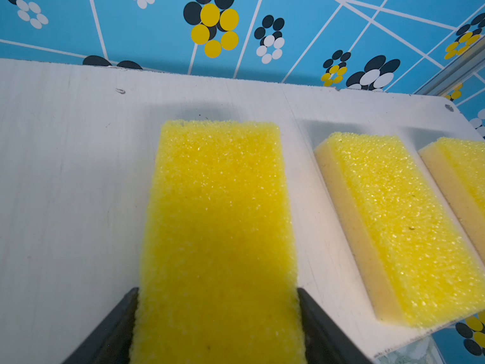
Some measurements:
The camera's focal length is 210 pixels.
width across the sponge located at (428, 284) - 7.2 cm
